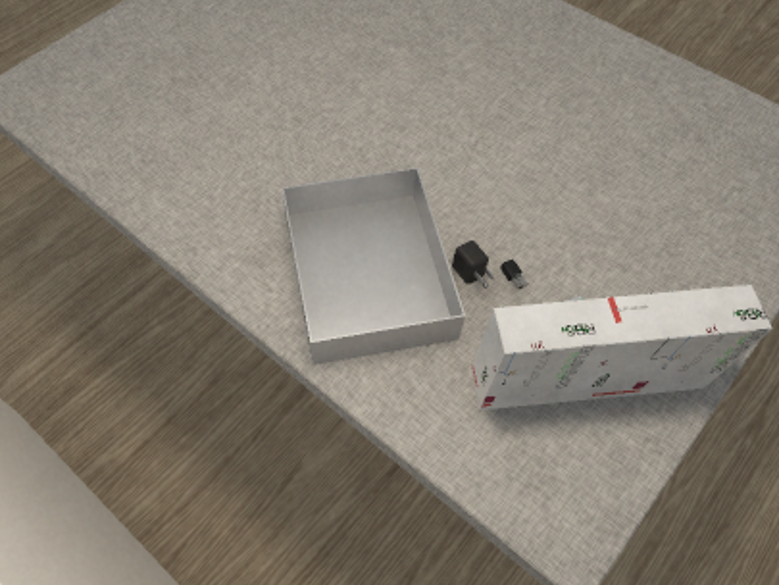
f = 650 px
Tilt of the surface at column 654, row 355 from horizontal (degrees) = 90 deg
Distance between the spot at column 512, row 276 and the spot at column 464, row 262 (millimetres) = 61 mm
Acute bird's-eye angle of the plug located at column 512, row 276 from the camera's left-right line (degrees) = 63 deg
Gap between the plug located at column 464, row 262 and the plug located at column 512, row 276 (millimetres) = 21 mm
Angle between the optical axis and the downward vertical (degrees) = 32 deg
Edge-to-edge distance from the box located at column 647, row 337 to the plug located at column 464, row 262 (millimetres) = 88 mm
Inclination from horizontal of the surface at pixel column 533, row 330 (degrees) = 0 deg
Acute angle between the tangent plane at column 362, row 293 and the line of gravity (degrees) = 90 deg
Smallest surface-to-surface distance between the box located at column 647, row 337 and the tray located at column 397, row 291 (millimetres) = 37 mm
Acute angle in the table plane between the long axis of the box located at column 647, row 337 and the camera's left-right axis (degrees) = 8 deg
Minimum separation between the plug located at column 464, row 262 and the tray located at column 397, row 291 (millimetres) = 16 mm
